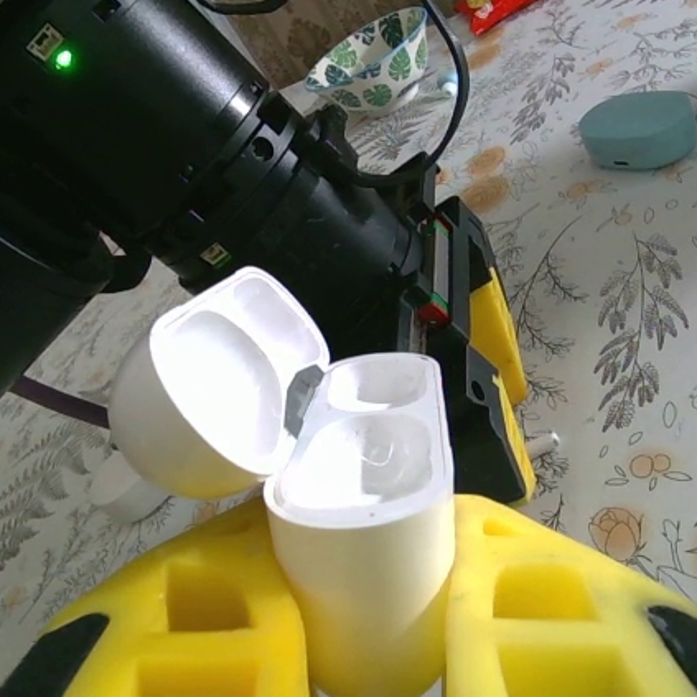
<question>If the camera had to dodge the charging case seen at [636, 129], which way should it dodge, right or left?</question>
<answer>left</answer>
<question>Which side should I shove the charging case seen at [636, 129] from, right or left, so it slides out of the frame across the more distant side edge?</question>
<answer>right</answer>
